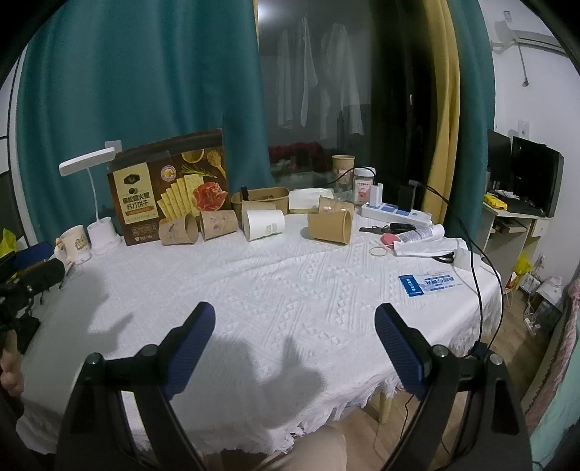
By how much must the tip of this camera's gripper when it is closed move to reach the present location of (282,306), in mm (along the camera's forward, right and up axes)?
(189, -17, -57)

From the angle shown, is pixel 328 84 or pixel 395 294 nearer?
pixel 395 294

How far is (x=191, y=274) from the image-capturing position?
15.60 inches

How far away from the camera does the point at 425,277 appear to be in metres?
0.34

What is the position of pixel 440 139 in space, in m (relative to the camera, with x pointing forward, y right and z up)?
(0.697, 0.609, 0.425)

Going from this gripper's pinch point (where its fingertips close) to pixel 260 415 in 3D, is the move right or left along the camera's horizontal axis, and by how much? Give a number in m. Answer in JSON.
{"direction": "left", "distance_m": 0.035}

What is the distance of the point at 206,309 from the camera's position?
0.343 ft

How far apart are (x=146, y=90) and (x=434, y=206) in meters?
1.17

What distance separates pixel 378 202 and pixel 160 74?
29.01 inches

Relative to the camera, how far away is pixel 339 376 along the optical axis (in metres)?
0.21

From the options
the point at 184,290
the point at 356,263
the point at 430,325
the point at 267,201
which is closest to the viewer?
the point at 430,325

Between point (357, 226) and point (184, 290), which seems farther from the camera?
point (357, 226)

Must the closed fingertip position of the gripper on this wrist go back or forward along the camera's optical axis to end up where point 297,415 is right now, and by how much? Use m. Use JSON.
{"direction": "forward", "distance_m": 0.051}

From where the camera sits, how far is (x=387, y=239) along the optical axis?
1.483 feet

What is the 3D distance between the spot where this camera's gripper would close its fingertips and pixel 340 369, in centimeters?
15.2

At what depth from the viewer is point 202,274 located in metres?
0.40

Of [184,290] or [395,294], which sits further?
[184,290]

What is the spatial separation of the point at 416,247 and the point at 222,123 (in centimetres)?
59.3

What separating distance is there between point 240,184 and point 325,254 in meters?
0.36

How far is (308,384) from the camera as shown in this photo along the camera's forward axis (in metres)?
0.21

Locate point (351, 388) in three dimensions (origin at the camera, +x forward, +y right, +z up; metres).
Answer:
(0.200, 0.064, -0.161)

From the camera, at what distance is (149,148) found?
425mm

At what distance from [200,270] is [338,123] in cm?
113.1

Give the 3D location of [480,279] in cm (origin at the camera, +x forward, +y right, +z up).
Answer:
(30.8, 35.9, -7.1)

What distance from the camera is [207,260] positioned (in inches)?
17.20

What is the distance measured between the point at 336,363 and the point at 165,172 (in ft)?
1.76

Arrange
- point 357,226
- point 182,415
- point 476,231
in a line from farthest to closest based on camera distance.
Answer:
point 476,231, point 357,226, point 182,415
